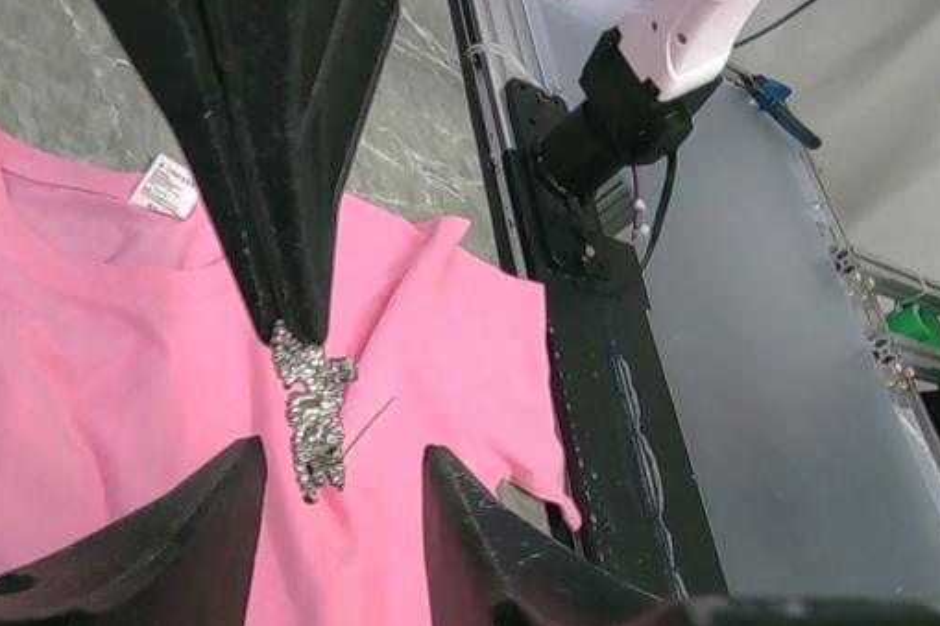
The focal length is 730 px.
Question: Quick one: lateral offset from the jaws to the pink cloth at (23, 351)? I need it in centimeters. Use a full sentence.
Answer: Taken left-right from the claw, the pink cloth at (23, 351) is located 15.4 centimetres to the left.

